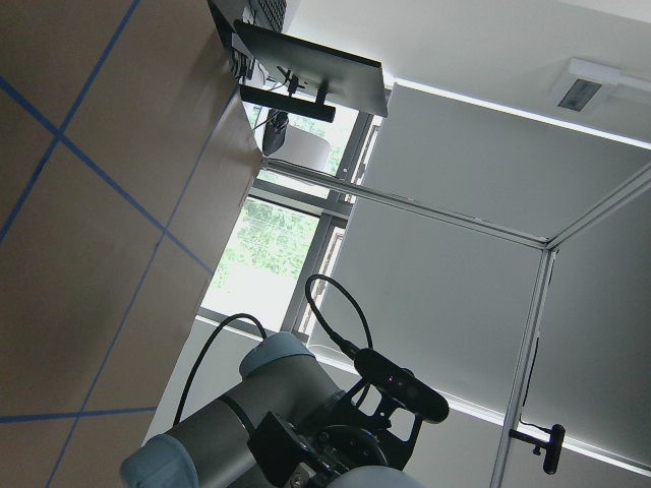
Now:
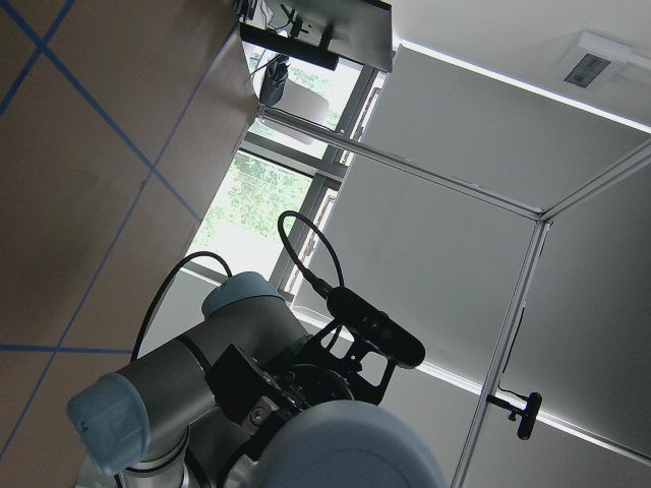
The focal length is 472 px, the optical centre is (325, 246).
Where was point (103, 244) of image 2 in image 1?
[120, 307]
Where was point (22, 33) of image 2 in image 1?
[41, 126]
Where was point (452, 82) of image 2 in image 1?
[448, 115]
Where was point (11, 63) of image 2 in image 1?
[32, 154]
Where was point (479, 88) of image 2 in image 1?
[475, 119]
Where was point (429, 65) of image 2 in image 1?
[425, 101]
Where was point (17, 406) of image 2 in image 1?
[44, 474]
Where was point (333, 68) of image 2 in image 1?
[330, 120]
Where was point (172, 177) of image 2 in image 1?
[183, 236]
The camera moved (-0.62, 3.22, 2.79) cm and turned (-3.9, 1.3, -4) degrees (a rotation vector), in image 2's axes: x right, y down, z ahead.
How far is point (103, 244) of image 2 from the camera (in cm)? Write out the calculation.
Match in image 1: (120, 307)
Lens distortion: small
Without the rotation = (120, 307) rotated by (3.9, -1.3, 4) degrees = (106, 260)
Parallax in y = 260 - 244 = 16 px
Pixels from centre = 260 - 246 = 14 px
Depth = (focal length · move down - pixels from centre · move ahead) / parallax = (472 · 3.22 - 14 · 2.79) / 16 = (1519.84 - 39.06) / 16 = 1480.78 / 16 = 92.5 cm
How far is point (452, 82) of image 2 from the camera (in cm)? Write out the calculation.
Match in image 1: (448, 115)
Lens distortion: small
Without the rotation = (448, 115) rotated by (3.9, -1.3, 4) degrees = (449, 89)
Parallax in y = 89 - 82 = 7 px, too small to triangulate
Depth ≈ 280.2 cm
